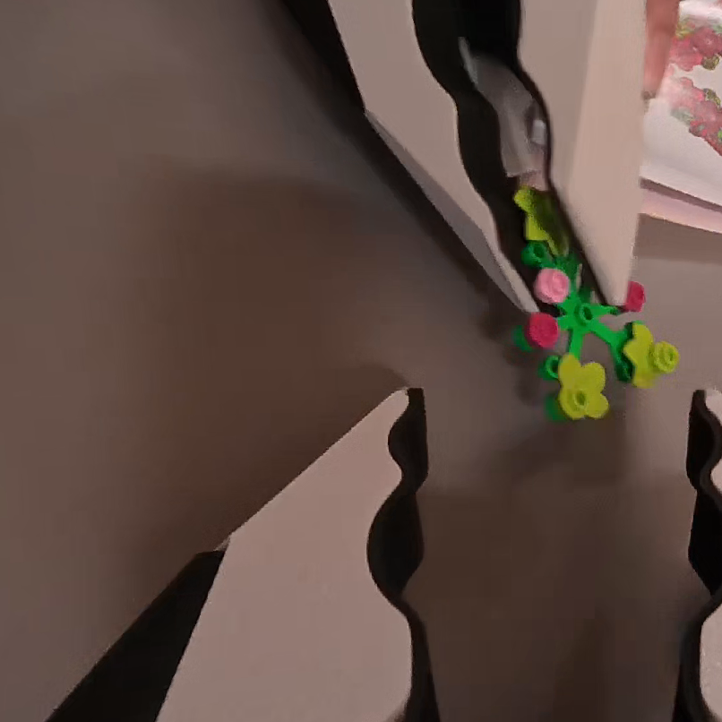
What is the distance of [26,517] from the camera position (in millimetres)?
158

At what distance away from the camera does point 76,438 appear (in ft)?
0.548

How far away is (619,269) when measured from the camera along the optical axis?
0.144 m

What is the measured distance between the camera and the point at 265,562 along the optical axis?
0.095 m

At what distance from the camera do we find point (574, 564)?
151 mm

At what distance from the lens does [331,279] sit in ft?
0.618

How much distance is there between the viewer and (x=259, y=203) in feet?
0.655

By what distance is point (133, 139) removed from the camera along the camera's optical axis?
0.683ft

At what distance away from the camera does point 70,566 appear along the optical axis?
15.3 centimetres

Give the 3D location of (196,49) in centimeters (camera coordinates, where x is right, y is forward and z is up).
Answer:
(-3.9, 22.5, 8.0)
